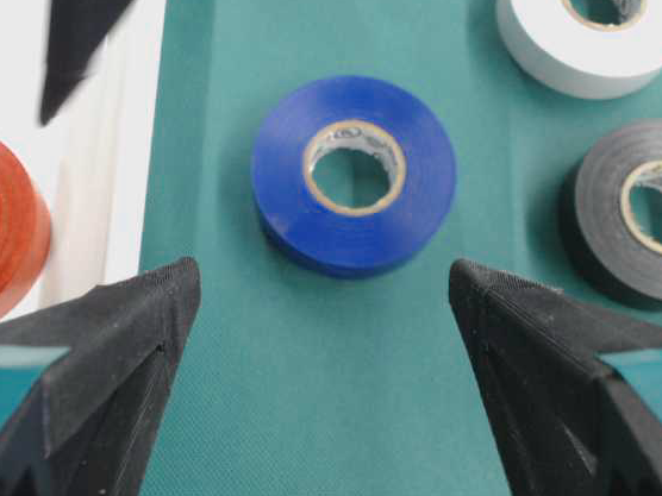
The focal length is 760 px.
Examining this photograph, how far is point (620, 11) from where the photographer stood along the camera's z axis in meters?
0.32

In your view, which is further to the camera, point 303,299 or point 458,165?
point 458,165

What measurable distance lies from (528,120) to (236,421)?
162 mm

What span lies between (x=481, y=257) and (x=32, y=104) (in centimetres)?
17.8

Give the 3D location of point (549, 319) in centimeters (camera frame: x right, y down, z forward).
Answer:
(3.3, 1.1, 11.4)

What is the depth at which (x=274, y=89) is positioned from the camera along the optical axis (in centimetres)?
29.6

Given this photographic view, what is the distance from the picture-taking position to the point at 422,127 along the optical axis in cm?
27.8

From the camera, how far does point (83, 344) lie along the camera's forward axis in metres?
0.11

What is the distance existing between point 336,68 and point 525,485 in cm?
21.1

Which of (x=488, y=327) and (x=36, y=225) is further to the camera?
(x=36, y=225)

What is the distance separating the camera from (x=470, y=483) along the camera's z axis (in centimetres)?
25.8

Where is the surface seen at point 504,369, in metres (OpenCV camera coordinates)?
(0.031, 0.022, 0.138)

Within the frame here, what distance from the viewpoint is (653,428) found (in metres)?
0.09

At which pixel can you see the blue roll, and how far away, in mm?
(351, 245), 262 mm

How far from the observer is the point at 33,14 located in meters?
0.29

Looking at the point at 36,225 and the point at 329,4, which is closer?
the point at 36,225

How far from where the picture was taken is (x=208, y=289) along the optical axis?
0.881 ft

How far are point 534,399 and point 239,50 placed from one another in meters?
0.21
